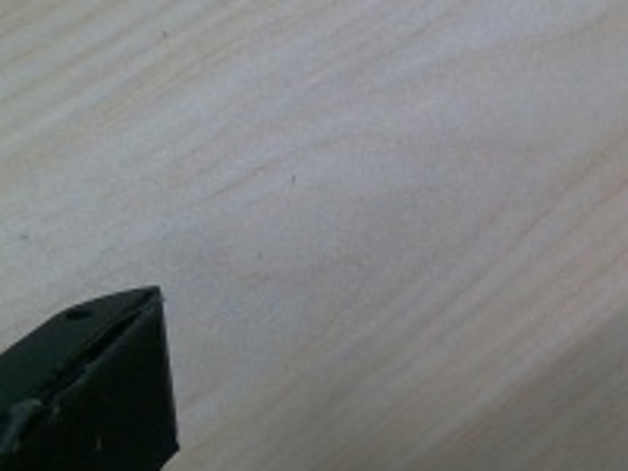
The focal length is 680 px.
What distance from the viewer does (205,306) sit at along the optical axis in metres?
0.132

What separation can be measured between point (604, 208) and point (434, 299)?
0.120ft

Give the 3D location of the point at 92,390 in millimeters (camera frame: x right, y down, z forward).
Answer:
(-23, 16, 76)

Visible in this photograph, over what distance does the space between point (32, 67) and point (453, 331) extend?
0.098 metres

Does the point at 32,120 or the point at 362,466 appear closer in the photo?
the point at 362,466

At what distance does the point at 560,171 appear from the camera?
12.5 centimetres

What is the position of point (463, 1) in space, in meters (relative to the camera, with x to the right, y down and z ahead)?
(0.030, -0.047, 0.136)

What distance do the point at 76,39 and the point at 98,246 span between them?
4.3 cm

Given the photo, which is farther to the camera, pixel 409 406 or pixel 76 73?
pixel 76 73

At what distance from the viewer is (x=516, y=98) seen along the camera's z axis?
13.0 cm

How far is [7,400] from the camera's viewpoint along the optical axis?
2.72 inches

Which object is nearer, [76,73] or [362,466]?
[362,466]

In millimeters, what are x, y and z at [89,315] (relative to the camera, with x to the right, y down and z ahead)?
(-26, 10, 86)

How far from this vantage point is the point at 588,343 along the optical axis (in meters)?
0.117

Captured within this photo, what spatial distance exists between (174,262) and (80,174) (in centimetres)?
2.6

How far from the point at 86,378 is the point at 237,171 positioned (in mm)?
68

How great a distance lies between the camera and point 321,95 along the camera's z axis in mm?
137

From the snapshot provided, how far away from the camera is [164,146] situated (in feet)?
0.460

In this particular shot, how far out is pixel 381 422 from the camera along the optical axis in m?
0.121

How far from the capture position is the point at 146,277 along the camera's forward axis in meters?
0.135
